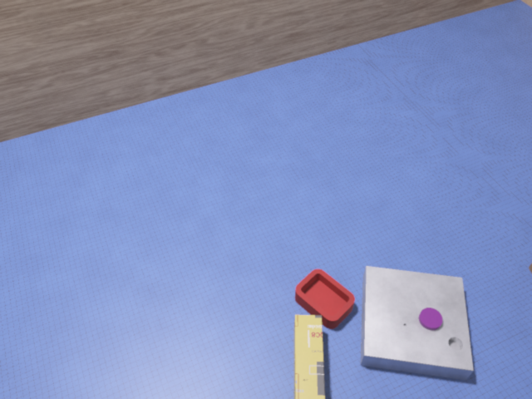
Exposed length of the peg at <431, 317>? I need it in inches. 0.3
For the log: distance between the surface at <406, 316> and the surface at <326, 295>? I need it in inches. 5.1
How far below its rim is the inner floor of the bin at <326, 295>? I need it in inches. 0.8
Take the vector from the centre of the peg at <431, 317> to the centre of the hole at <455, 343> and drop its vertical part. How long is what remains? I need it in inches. 1.9
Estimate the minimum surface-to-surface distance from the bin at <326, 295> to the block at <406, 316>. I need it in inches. 0.6
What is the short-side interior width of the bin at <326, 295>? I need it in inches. 1.8
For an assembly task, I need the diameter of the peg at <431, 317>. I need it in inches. 1.3
